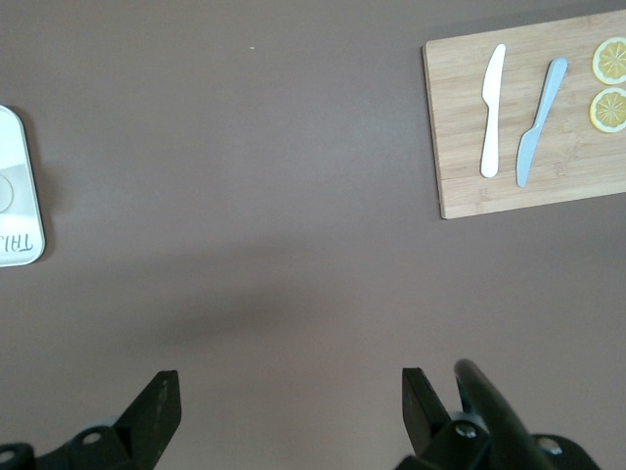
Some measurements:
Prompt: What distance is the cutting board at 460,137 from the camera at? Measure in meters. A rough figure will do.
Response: 0.51 meters

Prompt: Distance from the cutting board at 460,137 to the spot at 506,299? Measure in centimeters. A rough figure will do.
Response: 25 centimeters

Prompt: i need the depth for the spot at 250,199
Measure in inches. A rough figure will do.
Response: 21 inches

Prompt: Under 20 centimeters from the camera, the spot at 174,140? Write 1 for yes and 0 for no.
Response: 0

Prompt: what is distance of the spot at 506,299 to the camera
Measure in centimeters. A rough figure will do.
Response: 56 centimeters

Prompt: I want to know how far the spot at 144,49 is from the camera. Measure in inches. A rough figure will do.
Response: 20 inches

